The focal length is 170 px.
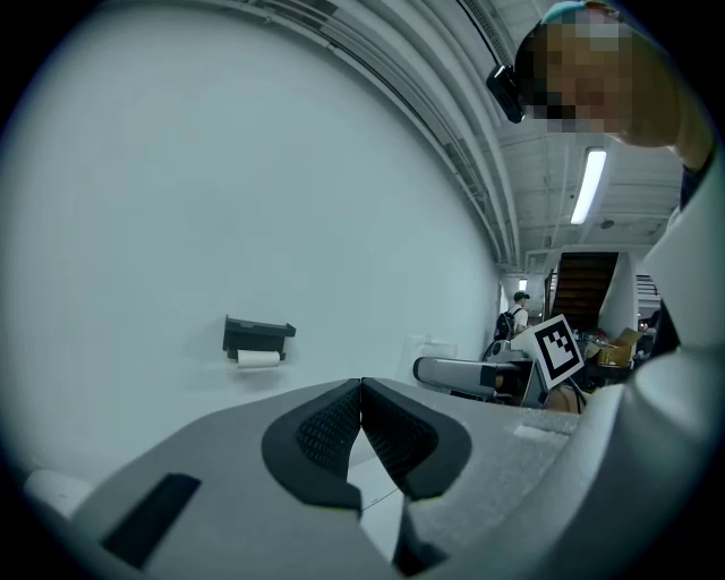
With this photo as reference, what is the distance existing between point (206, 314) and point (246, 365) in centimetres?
17.6

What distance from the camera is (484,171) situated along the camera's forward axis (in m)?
1.185

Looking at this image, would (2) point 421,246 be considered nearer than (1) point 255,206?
No

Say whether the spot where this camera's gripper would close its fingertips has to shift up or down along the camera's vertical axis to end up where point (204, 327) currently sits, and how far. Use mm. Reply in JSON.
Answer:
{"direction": "down", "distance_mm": 46}

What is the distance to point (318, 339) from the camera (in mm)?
569

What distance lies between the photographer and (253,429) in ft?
0.162

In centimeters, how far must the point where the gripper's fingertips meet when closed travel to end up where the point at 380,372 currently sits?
75.2

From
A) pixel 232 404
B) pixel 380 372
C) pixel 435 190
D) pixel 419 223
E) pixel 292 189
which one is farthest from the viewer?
pixel 435 190

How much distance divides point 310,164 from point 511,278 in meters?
5.753

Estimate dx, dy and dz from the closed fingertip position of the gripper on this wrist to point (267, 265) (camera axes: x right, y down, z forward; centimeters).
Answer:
(-28.3, -12.4, 35.0)

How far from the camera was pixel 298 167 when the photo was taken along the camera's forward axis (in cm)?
50.2

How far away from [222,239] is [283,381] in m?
0.459

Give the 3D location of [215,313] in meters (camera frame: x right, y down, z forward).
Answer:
(-0.384, 0.061, 0.366)

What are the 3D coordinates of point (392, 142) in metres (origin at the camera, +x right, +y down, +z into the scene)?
(0.187, -0.913, 0.852)

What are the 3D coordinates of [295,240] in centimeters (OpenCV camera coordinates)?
(-21.4, -15.7, 51.3)

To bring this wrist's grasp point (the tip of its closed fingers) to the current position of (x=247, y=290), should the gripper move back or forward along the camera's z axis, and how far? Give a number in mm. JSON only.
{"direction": "forward", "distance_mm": 313}

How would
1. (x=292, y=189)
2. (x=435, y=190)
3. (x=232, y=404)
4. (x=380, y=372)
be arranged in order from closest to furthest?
(x=232, y=404) → (x=292, y=189) → (x=380, y=372) → (x=435, y=190)

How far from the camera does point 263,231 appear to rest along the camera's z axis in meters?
0.447

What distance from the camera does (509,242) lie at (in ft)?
7.433

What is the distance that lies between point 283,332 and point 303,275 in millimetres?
201

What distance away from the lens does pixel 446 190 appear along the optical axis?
1369 mm

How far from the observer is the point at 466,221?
5.627ft

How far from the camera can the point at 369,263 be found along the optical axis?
0.724 meters

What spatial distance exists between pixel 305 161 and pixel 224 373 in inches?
28.90

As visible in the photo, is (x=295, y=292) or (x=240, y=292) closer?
(x=240, y=292)

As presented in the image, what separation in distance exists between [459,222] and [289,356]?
1835 mm

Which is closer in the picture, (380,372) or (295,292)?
(295,292)
